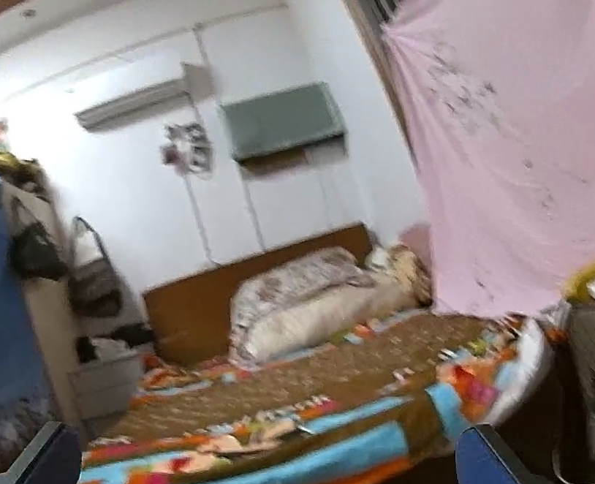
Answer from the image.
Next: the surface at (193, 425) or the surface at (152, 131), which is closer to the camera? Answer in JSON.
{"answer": "surface at (193, 425)"}
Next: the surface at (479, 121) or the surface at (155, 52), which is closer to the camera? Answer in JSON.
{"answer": "surface at (479, 121)"}
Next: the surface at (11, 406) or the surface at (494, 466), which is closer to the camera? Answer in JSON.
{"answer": "surface at (494, 466)"}
